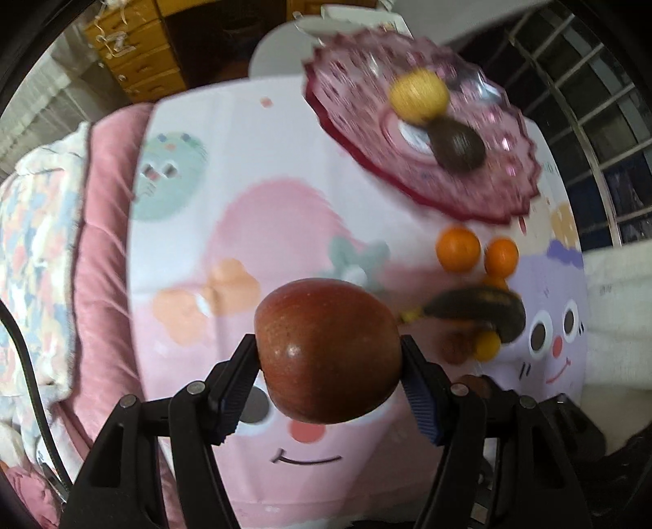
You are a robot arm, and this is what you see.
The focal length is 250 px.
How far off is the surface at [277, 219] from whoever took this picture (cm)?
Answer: 22.5 cm
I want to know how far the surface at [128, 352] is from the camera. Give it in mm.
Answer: 195 mm
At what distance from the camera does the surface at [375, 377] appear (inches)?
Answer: 3.5 in
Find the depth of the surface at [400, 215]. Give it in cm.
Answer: 23.7 cm
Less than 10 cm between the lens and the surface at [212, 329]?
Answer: no
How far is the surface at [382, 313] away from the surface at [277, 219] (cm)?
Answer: 15.8 cm
